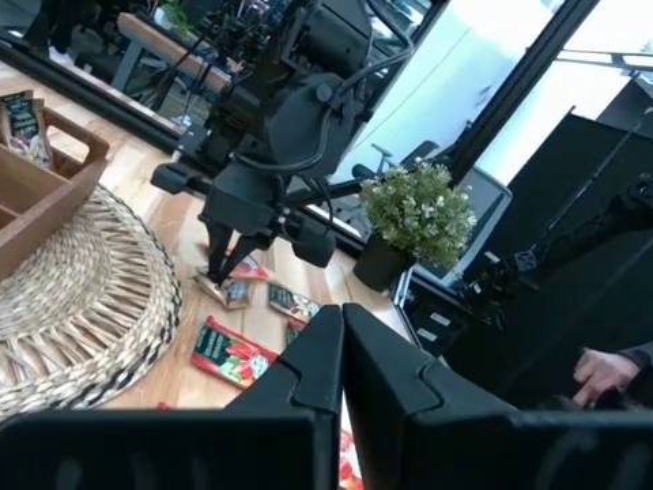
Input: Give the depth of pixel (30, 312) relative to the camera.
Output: around 0.28 metres
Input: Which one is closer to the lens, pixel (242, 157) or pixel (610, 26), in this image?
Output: pixel (242, 157)
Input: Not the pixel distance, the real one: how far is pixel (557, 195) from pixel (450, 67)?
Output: around 2.13 metres
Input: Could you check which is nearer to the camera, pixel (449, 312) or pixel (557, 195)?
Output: pixel (449, 312)
